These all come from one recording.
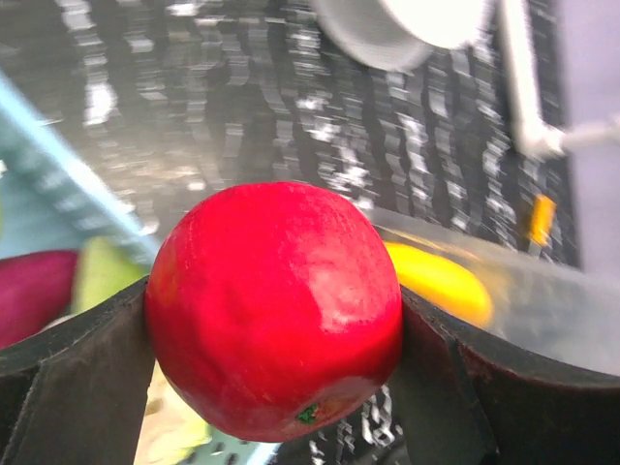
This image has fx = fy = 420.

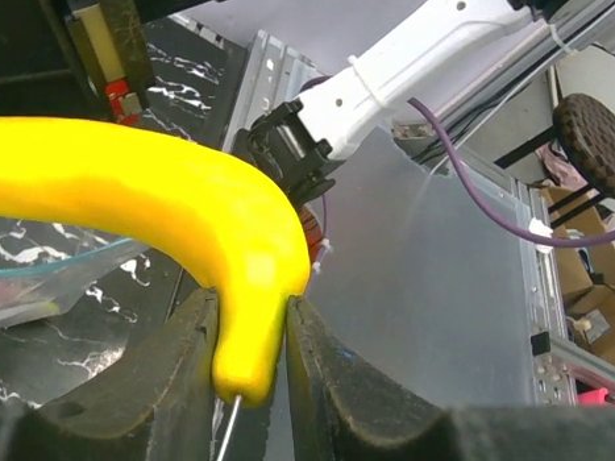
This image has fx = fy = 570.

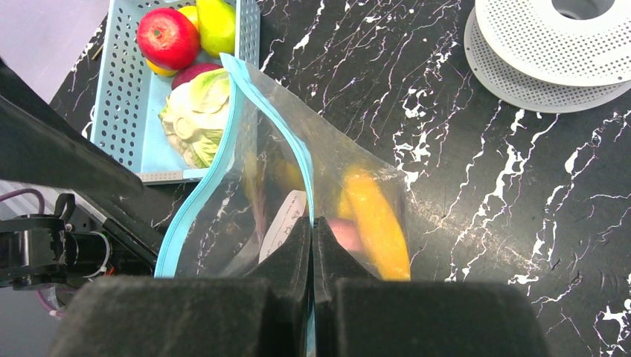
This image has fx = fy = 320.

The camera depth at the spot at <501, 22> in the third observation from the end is 56.8cm.
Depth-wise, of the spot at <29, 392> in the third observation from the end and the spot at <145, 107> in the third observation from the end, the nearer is the spot at <29, 392> in the third observation from the end.
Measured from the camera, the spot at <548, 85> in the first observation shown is 67.0cm away.
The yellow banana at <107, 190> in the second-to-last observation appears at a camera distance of 16.7cm.
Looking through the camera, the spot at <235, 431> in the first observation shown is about 10.8cm away.
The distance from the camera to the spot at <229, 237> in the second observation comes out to 15.2cm.
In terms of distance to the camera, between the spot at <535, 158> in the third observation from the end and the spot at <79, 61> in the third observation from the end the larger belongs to the spot at <535, 158> in the third observation from the end.
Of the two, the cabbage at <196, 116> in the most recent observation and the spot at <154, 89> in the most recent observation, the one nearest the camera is the cabbage at <196, 116> in the most recent observation.
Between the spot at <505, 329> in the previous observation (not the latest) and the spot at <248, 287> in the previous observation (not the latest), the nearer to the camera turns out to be the spot at <248, 287> in the previous observation (not the latest).
